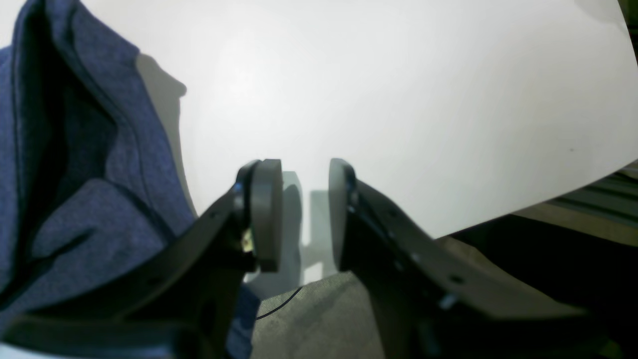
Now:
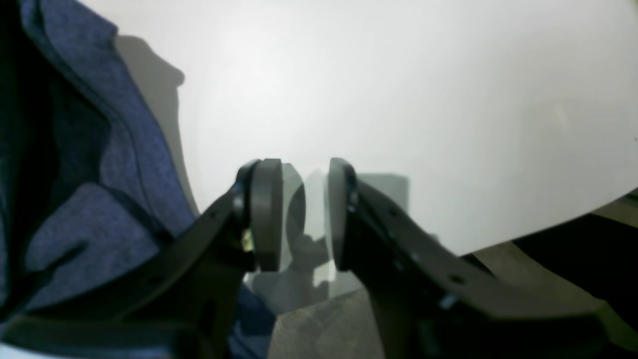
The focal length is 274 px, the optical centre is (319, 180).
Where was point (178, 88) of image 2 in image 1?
[180, 98]
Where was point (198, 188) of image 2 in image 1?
[194, 184]
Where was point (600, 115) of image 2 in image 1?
[528, 133]
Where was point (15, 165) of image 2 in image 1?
[38, 159]
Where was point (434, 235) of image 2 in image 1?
hidden
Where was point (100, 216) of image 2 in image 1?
[107, 207]
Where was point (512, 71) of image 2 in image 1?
[458, 96]
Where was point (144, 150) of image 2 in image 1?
[148, 151]
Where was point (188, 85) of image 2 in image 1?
[189, 95]
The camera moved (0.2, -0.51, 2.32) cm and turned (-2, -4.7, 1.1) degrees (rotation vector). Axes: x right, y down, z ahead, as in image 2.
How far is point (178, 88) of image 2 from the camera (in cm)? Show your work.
Match in image 1: (180, 98)
Lens distortion: small
With the camera's turn undone = (180, 98) rotated by (2, 4.7, -1.1) degrees = (204, 93)
Disparity in x = 204 - 178 = 26 px
Pixels from centre = 204 - 319 = -115 px
Depth = (focal length · move right - pixels from centre · move ahead) / disparity = (274 · 0.2 - (-115) · 2.32) / 26 = (54.8 - (-266.8)) / 26 = 321.6 / 26 = 12.4 cm
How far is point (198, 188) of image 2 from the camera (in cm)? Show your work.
Match in image 1: (194, 184)
Lens distortion: small
With the camera's turn undone = (194, 184) rotated by (2, 4.7, -1.1) degrees = (220, 177)
Disparity in x = 220 - 198 = 22 px
Pixels from centre = 220 - 319 = -99 px
Depth = (focal length · move right - pixels from centre · move ahead) / disparity = (274 · 0.2 - (-99) · 2.32) / 22 = (54.8 - (-229.68)) / 22 = 284.48 / 22 = 12.9 cm
